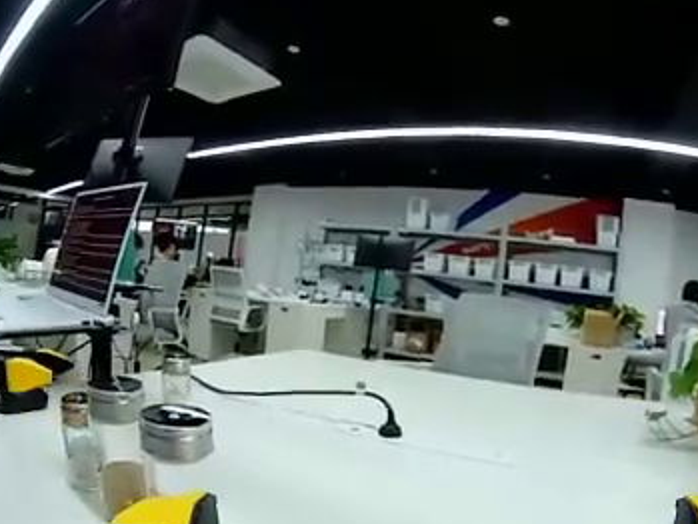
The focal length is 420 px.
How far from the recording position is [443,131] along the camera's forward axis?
3.841 meters

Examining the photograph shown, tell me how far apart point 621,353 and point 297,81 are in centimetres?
339.1

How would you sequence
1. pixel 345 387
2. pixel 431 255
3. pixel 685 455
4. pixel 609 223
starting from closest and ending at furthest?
pixel 685 455, pixel 345 387, pixel 609 223, pixel 431 255

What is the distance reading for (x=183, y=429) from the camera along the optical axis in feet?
0.817

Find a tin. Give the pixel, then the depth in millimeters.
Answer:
(177,431), 246 millimeters

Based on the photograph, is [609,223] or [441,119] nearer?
[441,119]

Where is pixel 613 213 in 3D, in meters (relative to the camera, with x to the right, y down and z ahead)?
(3.243, -0.702, 4.523)

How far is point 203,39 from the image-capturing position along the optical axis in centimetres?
255.7

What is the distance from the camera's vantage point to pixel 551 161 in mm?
4509

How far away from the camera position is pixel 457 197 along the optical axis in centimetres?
542.3

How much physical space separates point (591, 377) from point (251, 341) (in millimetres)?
3134

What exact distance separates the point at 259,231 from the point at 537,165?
3.907 meters

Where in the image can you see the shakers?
(83,443)

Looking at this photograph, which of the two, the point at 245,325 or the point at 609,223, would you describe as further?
the point at 609,223

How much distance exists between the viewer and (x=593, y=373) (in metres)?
2.514

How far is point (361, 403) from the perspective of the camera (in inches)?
30.47

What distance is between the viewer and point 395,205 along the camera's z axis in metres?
5.702

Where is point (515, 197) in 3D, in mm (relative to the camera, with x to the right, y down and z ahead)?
(2093, -876, 5096)

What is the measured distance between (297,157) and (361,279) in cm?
187.5
